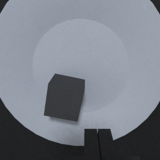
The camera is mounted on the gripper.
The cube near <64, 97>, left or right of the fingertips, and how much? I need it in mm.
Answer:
Left by 31 millimetres.
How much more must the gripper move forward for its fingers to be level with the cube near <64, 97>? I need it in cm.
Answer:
4.7 centimetres.
